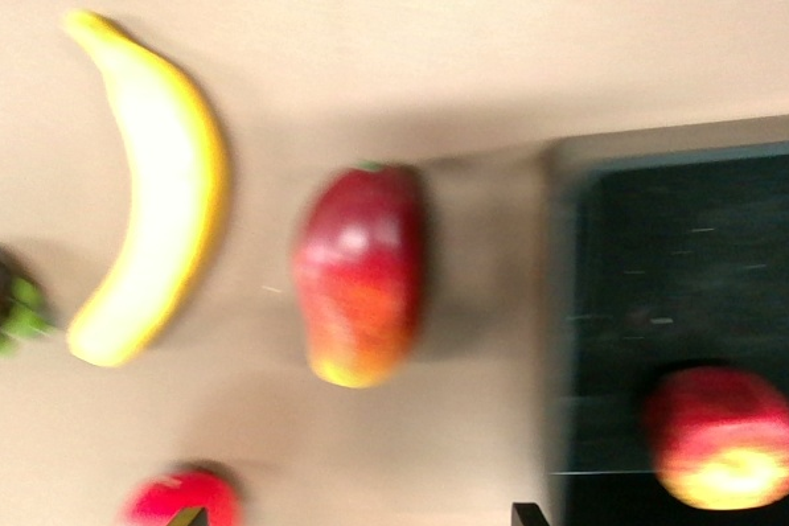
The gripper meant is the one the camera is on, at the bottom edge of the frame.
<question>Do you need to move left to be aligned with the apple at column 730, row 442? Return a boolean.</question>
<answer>false</answer>
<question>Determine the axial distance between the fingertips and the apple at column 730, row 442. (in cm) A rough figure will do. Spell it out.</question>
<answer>eight centimetres</answer>
